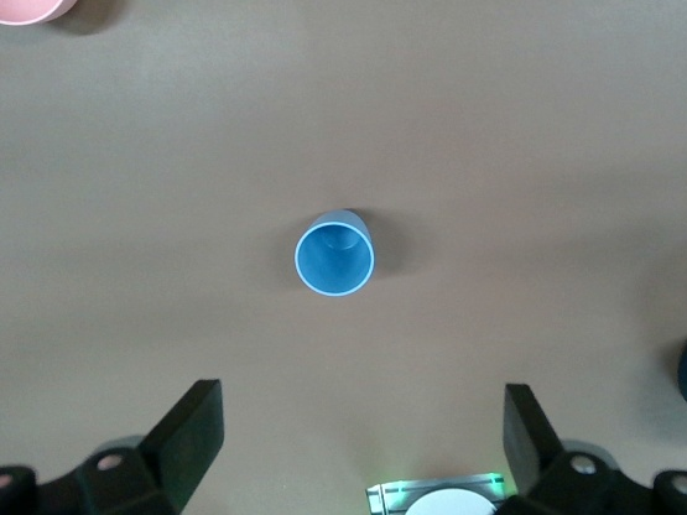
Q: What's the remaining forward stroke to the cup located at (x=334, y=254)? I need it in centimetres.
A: 40.6cm.
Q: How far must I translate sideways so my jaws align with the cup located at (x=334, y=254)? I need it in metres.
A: Left: 0.062m.
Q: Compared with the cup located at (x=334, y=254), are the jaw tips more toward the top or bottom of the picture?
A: Bottom.
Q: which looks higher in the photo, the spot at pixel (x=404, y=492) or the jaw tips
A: The jaw tips.
